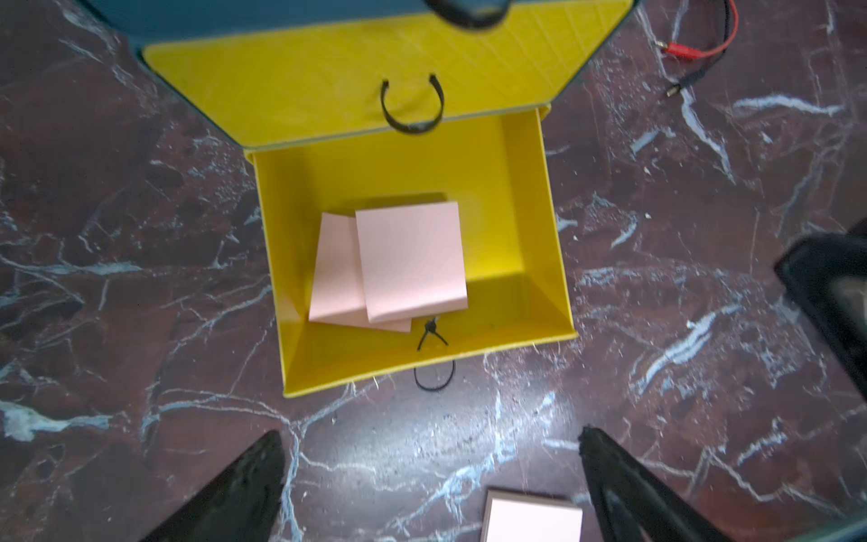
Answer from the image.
Need to know: does aligning with the pulled-out bottom yellow drawer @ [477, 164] require a leftward move of the jaws? (yes/no) No.
Still short of the pulled-out bottom yellow drawer after the jaws advance 40 centimeters straight ahead? (yes/no) No.
